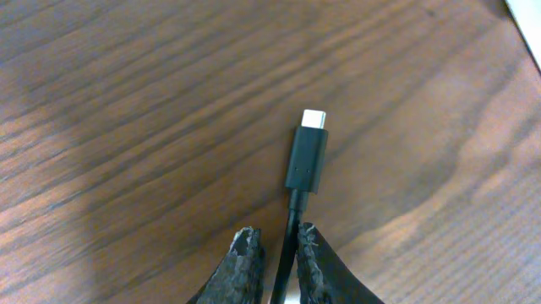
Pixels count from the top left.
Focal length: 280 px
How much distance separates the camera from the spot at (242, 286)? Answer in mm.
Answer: 71 mm
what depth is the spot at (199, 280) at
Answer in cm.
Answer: 9.8 cm
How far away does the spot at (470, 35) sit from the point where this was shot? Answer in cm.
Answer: 12.2 cm
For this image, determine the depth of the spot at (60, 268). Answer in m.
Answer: 0.090 m
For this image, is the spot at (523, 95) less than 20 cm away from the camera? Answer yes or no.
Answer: yes
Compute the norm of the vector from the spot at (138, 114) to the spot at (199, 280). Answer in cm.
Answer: 6.3 cm
